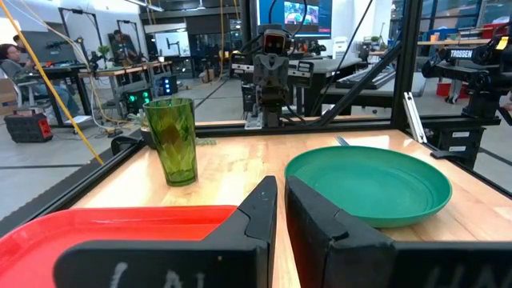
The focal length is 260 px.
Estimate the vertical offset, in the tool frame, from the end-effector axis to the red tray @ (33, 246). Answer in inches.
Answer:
Go 7.7in down.
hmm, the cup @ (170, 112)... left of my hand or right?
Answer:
Left!
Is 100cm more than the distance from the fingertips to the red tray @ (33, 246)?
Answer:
yes
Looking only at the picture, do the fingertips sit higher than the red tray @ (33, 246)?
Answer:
Yes.
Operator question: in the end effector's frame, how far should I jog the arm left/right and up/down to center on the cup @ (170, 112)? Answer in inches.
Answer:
The gripper should go 6.4in left and 1.6in down.
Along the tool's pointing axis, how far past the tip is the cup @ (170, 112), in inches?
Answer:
About 13.5in, forward only.
